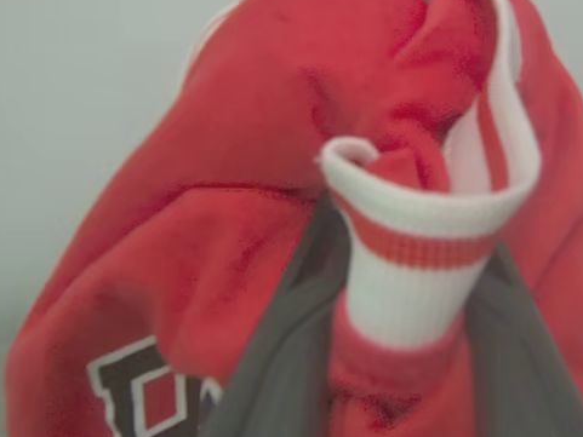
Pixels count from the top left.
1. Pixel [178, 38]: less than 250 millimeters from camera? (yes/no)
no
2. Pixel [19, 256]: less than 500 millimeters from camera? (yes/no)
no
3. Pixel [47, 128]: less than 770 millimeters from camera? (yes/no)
yes
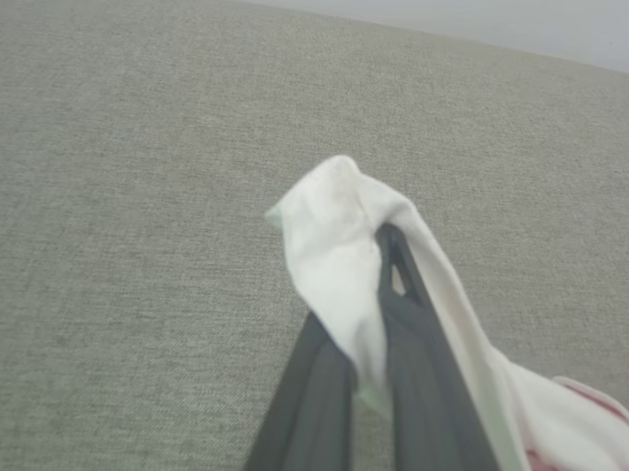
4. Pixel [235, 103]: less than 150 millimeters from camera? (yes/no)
no
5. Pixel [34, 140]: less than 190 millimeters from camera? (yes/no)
no
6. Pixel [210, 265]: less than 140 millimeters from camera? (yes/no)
no
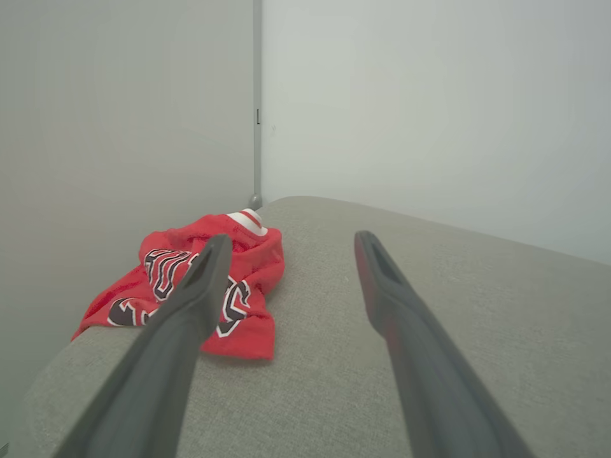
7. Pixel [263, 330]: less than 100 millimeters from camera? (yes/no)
no
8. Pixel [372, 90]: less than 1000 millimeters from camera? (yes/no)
yes
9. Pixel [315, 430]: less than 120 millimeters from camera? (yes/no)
no
